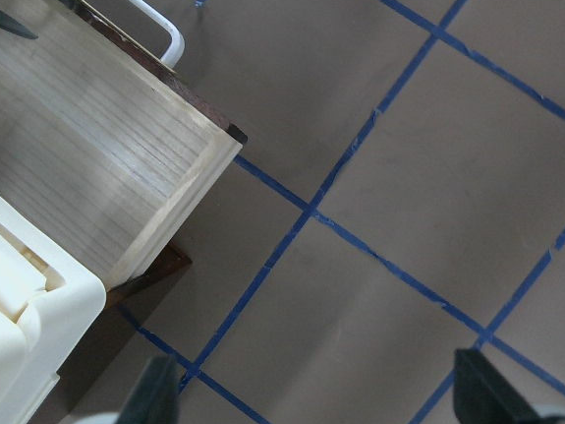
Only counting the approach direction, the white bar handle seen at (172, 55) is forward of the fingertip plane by 9.4 inches.
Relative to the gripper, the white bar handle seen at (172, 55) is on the left.
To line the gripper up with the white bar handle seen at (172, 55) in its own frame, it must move 6.2 inches up.
